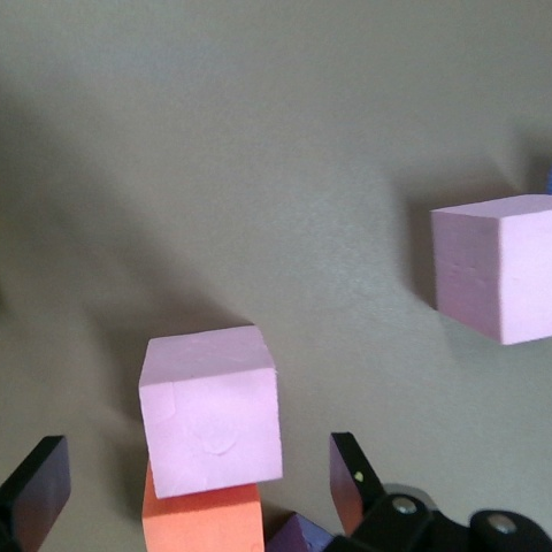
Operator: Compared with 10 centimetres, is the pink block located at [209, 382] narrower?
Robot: Yes.
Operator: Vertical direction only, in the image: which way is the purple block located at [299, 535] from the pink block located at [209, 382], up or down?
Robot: Down.
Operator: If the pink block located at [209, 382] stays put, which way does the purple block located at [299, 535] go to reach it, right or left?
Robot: Left.
